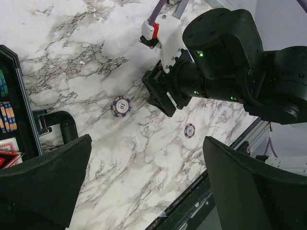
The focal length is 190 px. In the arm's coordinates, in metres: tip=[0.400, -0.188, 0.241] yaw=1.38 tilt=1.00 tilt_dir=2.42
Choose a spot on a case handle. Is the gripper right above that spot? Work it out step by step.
Case handle: pixel (63, 124)
Going straight down, the gripper lands at: (74, 123)
Error right in the image ~ -0.019 m
Error up in the image ~ -0.002 m
Image right, in the arm's axes = (cos(yaw), sin(yaw)) = (cos(1.38), sin(1.38)) = (0.190, 0.982)
Image up, in the arm's axes = (-sin(yaw), cos(yaw)) = (-0.982, 0.190)
Move = error right * image right + error up * image up = -0.019 * (0.190, 0.982) + (-0.002) * (-0.982, 0.190) = (-0.002, -0.019) m
Goal = tip + move = (0.400, -0.188) + (-0.002, -0.019) = (0.398, -0.207) m
Length of the move = sqrt((-0.002)**2 + (-0.019)**2) = 0.019 m
Lined up (within 0.02 m)? 0.019 < 0.02, so yes
